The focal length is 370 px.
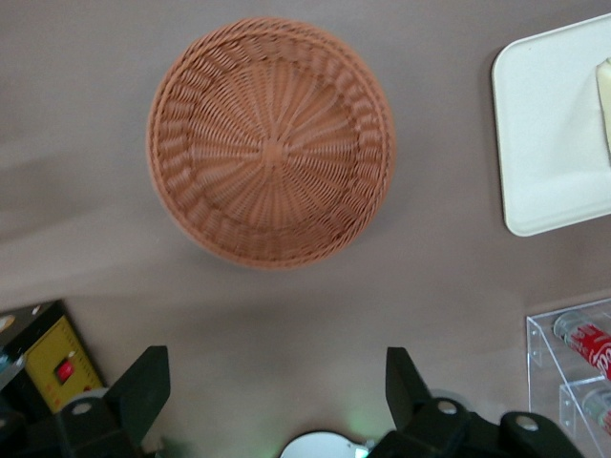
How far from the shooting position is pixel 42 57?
43.7 cm

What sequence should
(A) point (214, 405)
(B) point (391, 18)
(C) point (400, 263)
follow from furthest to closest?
1. (A) point (214, 405)
2. (C) point (400, 263)
3. (B) point (391, 18)

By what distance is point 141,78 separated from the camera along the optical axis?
1.477ft

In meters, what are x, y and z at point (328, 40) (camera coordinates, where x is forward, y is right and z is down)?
(0.392, 0.022, -0.206)

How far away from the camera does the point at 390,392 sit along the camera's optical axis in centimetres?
13.8

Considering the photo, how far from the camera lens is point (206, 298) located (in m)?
0.559

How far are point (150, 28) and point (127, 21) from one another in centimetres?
2.6

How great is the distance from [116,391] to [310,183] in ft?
1.316

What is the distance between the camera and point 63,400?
19.86 inches

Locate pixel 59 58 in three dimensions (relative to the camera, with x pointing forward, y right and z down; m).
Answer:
(0.439, -0.296, -0.209)

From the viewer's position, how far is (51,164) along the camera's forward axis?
0.480 m

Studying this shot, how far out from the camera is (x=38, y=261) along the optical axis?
0.525 m

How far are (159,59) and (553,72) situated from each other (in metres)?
0.494

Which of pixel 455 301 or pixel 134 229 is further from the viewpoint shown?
pixel 455 301

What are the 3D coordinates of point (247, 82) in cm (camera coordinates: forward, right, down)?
(44.7, -7.3, -18.4)

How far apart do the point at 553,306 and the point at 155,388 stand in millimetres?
649

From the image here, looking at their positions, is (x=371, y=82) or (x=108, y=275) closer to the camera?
(x=371, y=82)

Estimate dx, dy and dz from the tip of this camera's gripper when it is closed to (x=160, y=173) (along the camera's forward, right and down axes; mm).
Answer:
(276, -163, -125)

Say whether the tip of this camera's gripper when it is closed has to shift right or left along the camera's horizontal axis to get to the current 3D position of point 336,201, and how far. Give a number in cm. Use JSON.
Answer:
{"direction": "right", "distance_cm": 5.0}

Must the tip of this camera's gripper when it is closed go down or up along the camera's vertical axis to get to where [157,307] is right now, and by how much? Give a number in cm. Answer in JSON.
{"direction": "down", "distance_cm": 5.9}

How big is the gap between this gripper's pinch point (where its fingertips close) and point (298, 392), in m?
0.516

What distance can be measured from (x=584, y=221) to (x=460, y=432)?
590 mm

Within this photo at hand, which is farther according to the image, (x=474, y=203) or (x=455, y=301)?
(x=455, y=301)

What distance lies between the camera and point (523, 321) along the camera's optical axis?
0.602 m

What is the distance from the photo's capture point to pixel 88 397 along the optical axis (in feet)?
0.355

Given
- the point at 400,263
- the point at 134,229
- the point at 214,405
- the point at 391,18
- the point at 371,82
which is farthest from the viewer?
the point at 214,405

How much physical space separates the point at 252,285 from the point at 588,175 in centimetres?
50.8
